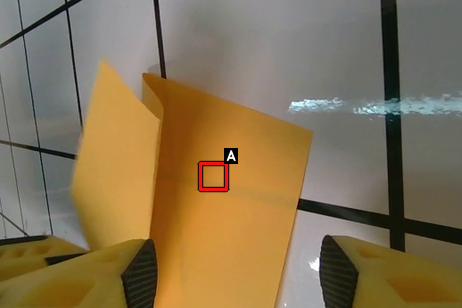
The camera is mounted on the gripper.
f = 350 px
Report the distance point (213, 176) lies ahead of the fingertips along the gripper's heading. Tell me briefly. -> 2.0 inches more.
